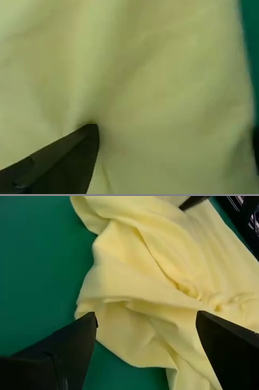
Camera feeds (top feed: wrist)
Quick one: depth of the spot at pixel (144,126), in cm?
Roughly 10.9cm

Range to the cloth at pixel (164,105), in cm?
Roughly 10.8cm

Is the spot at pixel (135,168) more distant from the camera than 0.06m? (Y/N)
Y

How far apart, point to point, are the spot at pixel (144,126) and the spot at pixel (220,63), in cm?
Roughly 4.1cm

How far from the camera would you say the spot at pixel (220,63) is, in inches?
Roughly 4.1in

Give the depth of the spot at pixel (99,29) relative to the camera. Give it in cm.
Roughly 11.0cm

